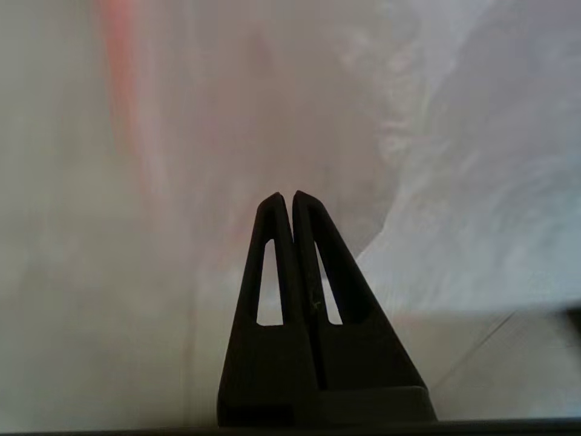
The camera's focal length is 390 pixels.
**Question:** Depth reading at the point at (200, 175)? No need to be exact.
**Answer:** The z-distance from the camera to the point at (200, 175) is 27 centimeters.

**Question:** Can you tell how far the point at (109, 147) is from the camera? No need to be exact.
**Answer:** The estimated depth of the point at (109, 147) from the camera is 24 centimeters.

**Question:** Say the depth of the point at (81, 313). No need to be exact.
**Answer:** In this image, the depth of the point at (81, 313) is roughly 34 centimeters.

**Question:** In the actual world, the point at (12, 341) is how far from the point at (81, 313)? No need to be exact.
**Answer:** The distance separating the point at (12, 341) and the point at (81, 313) is roughly 8 centimeters.

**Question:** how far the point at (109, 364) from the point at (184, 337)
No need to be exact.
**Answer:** The vector from the point at (109, 364) to the point at (184, 337) has a length of 9 centimeters.

